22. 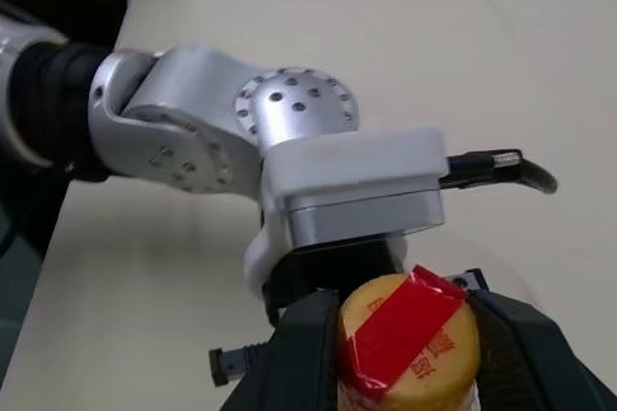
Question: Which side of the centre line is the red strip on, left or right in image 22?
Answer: Right.

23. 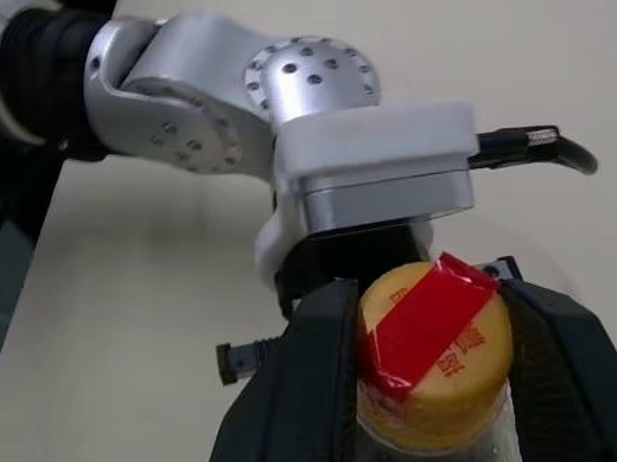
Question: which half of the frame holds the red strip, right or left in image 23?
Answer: Right.

